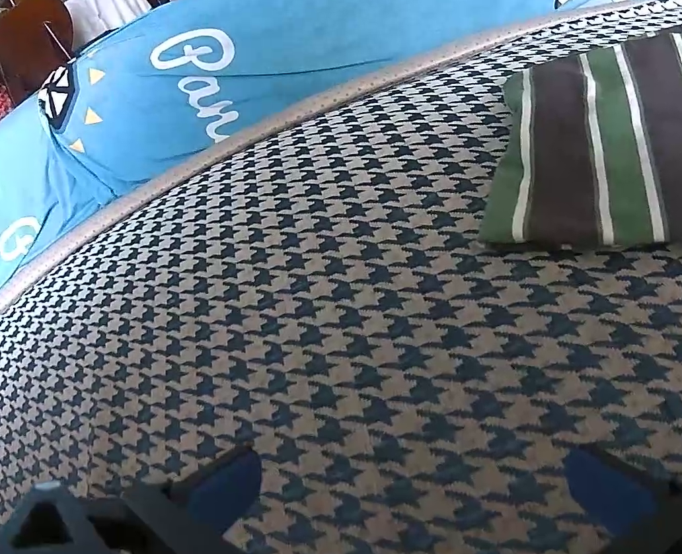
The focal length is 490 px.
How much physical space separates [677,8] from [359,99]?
1.357 ft

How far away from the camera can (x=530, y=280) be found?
9.43 inches

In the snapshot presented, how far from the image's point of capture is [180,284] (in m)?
0.360

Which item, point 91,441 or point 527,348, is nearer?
point 527,348

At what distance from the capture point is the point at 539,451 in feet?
0.576

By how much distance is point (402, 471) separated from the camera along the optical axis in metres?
0.194

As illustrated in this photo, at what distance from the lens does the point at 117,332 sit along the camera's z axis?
13.96 inches

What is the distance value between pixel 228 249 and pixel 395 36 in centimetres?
31.4

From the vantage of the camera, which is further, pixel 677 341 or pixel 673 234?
pixel 673 234

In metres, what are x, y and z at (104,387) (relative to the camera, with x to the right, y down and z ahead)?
(-0.172, 0.073, 0.319)

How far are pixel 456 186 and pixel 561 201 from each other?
3.22 inches

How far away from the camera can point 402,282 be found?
0.273m

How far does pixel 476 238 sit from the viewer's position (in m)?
0.272

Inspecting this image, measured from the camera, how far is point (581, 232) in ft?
0.766

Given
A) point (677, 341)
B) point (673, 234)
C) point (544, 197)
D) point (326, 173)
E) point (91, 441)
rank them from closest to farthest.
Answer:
1. point (677, 341)
2. point (673, 234)
3. point (544, 197)
4. point (91, 441)
5. point (326, 173)

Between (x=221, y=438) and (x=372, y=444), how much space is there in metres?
0.088

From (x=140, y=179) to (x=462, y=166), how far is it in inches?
13.68

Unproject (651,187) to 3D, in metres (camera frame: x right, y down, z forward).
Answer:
(0.162, -0.053, 0.223)

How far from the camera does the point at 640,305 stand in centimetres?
20.4

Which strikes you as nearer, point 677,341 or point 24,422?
point 677,341

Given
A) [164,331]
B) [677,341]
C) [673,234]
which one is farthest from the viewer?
[164,331]

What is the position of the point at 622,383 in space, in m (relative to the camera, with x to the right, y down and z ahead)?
(0.118, 0.043, 0.180)

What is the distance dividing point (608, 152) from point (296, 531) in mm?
261
